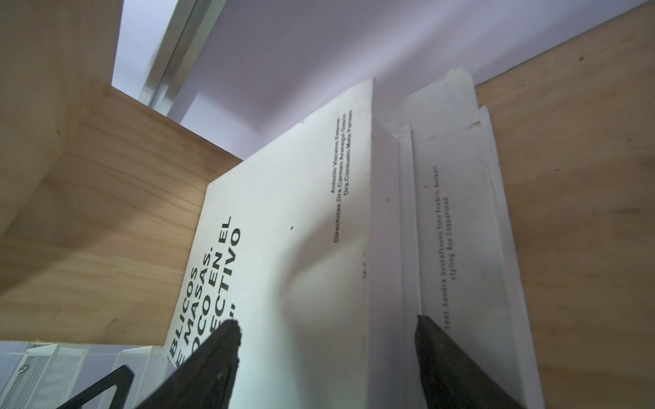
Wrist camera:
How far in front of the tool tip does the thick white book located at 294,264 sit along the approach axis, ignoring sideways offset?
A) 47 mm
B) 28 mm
B
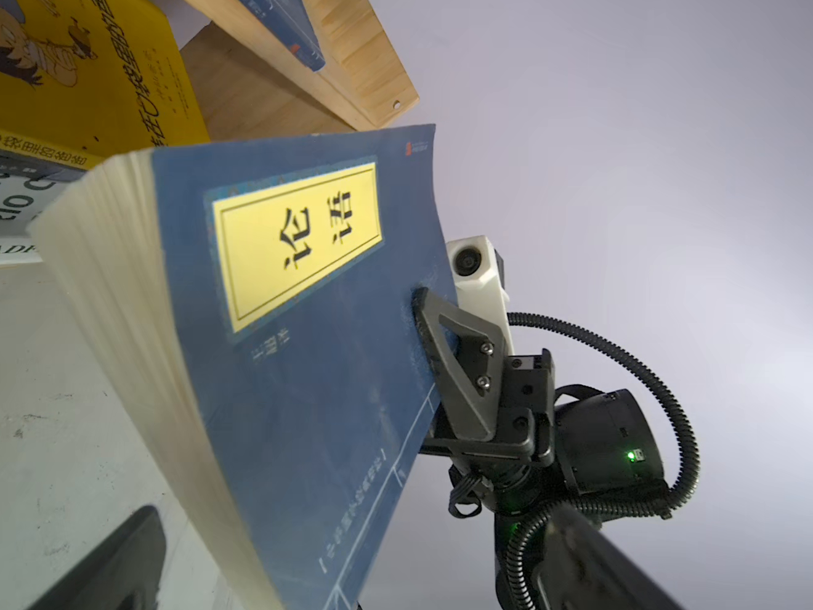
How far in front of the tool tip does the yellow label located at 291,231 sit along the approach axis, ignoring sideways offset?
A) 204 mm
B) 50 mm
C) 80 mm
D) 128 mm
B
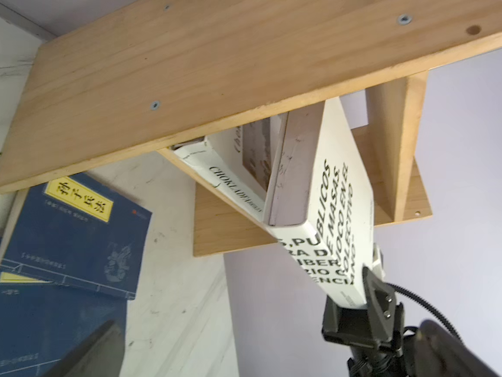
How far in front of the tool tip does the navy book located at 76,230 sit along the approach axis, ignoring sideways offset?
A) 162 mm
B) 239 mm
B
